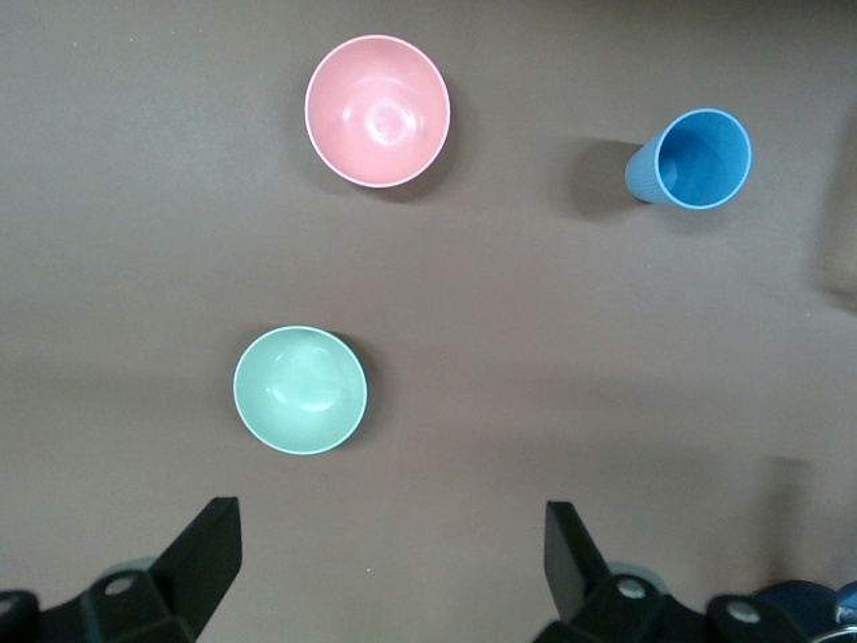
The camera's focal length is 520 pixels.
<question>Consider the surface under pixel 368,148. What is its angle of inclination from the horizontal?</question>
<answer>About 17°</answer>
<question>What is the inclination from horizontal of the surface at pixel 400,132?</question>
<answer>About 10°</answer>
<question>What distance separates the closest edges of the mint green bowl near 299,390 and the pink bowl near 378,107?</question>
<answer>About 156 mm</answer>
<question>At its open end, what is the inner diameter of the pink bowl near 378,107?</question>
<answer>About 126 mm</answer>
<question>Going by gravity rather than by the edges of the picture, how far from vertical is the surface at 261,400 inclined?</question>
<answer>About 36°</answer>
